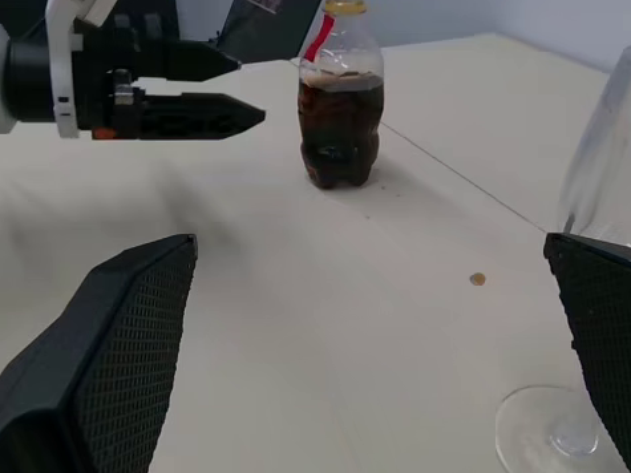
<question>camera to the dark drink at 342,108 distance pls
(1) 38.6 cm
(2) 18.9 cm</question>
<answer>1</answer>
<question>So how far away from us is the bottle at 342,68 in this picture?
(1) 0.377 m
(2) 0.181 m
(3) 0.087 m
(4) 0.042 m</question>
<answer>1</answer>
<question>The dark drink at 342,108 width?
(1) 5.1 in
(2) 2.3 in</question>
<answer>2</answer>
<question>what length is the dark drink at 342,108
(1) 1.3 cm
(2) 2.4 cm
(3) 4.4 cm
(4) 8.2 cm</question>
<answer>4</answer>
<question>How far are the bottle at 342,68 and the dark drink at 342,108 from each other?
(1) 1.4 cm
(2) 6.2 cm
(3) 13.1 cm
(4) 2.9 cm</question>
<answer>4</answer>
